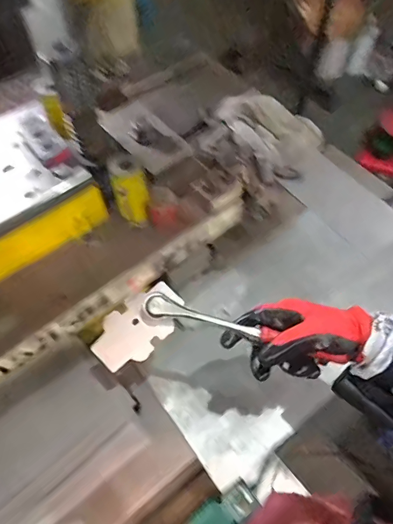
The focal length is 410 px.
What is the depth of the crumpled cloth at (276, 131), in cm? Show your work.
Endpoints: (239, 94), (298, 179)
Physical size ≈ 20.4 cm
Size in the image = √((298 − 239)² + (179 − 94)²) = 103 px
Distance from the camera = focal length × physical size / size in the image = 410 × 20.4 / 103 = 81.2 cm
